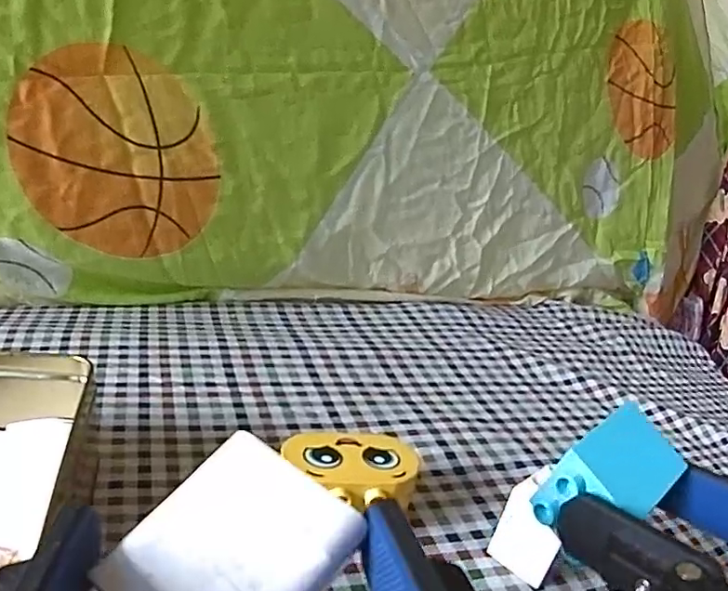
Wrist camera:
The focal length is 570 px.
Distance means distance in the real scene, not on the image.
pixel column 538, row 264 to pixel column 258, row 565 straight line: 52.3 centimetres.
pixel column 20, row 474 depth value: 21.5 centimetres.
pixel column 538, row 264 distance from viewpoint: 57.2 centimetres.
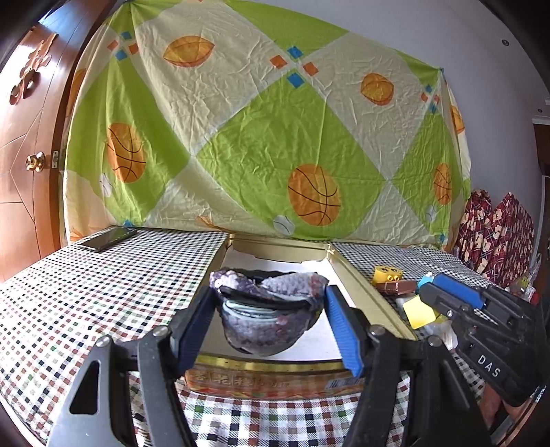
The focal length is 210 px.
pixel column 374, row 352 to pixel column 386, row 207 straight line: 62.0 centimetres.
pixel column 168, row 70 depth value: 37.7 centimetres.
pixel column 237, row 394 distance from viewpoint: 12.5 centimetres.
